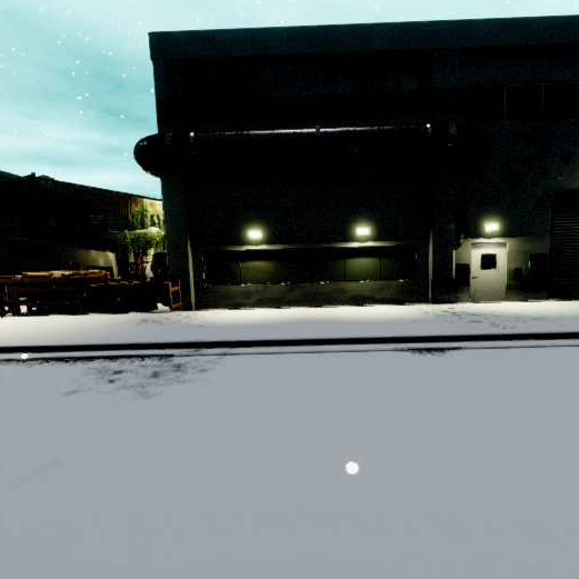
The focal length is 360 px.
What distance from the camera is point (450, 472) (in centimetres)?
358

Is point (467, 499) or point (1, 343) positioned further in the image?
point (1, 343)

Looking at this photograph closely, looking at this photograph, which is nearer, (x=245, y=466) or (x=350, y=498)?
(x=350, y=498)

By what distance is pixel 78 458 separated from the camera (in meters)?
4.25

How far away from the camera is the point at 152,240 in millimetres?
32709

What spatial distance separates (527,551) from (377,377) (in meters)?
4.01

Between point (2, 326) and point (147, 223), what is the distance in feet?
71.4

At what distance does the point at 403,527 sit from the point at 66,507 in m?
3.10

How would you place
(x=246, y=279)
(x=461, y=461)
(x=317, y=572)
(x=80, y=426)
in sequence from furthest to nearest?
(x=246, y=279), (x=80, y=426), (x=461, y=461), (x=317, y=572)

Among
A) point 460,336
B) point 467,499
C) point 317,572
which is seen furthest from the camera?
point 460,336

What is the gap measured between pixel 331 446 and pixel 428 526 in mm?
1492

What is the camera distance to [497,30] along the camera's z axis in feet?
44.5

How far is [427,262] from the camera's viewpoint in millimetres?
14735

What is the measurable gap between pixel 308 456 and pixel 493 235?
14.0 metres

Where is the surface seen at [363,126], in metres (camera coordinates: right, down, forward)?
(2.85, -6.14, 13.45)

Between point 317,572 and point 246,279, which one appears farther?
point 246,279

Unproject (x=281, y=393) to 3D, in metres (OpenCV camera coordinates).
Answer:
(-0.12, 1.77, 5.97)

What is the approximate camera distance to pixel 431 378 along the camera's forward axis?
20.9 ft

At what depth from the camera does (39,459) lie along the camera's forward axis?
4281mm

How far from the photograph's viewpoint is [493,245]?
1457 centimetres

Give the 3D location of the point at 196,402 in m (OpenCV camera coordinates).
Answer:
(-1.49, 1.84, 5.76)

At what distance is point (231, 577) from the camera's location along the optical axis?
99.7 inches

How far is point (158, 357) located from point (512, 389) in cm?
744
